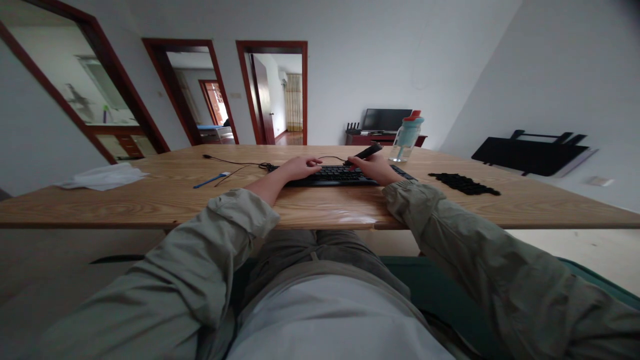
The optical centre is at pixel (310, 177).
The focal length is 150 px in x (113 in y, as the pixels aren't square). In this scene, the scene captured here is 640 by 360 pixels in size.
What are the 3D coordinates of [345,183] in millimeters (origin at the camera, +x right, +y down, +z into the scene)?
(96, 21, 424)

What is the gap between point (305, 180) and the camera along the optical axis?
425 millimetres

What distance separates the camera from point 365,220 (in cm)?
29.0

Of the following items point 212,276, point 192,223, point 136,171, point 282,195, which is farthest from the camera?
point 136,171

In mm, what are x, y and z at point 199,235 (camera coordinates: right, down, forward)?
(-142, 98, 198)

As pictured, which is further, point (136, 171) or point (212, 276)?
point (136, 171)

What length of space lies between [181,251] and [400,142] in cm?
72.0

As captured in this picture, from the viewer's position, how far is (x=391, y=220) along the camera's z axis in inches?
11.72

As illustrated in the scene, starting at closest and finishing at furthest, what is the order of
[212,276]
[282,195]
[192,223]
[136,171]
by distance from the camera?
[212,276], [192,223], [282,195], [136,171]

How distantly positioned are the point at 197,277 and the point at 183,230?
7.4cm

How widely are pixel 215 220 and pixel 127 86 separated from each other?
9.197 feet

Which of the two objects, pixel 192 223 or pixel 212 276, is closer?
pixel 212 276

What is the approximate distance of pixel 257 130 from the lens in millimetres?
2710

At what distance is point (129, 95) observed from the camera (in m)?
1.76

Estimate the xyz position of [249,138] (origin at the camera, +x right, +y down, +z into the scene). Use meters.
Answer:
(-1.072, -0.929, 2.746)

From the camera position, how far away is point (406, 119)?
55.9 centimetres

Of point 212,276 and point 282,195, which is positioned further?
point 282,195

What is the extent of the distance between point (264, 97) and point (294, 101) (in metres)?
3.25

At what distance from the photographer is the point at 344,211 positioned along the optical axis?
310 mm

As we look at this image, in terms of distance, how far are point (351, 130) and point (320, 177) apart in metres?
2.41

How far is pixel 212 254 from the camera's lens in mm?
195

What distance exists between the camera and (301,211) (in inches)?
12.22

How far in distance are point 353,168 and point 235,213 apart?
299 mm
